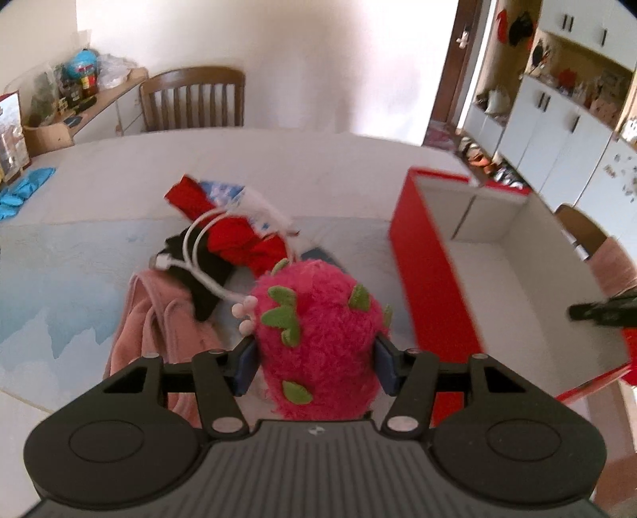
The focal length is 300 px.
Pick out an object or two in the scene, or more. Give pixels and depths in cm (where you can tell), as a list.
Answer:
- plush strawberry (319, 339): 12.0 cm
- white cable (188, 259)

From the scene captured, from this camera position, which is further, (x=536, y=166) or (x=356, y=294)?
(x=536, y=166)

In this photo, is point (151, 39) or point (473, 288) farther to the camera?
point (151, 39)

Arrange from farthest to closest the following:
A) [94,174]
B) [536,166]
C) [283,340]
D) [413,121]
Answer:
[536,166], [413,121], [94,174], [283,340]

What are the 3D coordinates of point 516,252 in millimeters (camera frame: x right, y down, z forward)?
(300, -19, 369)

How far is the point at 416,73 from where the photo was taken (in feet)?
3.414

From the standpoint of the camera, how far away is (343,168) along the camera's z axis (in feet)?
1.632

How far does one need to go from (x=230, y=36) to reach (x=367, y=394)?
1273 mm

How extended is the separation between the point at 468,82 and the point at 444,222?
9.572ft

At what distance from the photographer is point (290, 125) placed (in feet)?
3.999

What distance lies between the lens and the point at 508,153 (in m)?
2.000

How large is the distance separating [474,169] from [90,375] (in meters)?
2.693

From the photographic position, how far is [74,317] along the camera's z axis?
0.857 feet

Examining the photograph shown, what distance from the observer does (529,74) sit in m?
1.547

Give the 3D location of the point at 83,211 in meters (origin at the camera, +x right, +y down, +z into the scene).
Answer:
(-0.385, -0.090, 0.380)

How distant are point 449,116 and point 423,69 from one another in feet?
6.799

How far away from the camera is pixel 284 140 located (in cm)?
55.2

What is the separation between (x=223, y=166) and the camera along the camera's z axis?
1.552 ft
